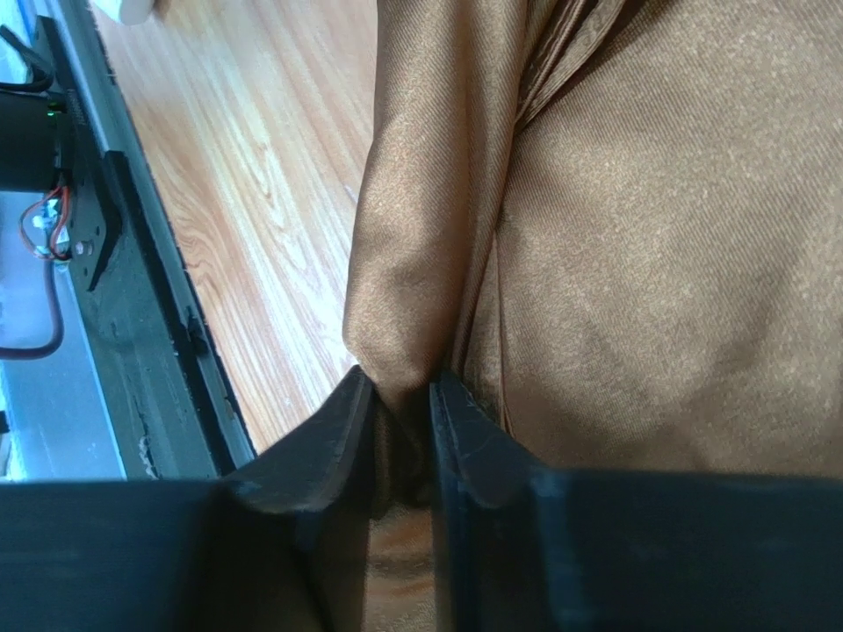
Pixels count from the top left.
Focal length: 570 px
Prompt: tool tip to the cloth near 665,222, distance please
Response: 74 millimeters

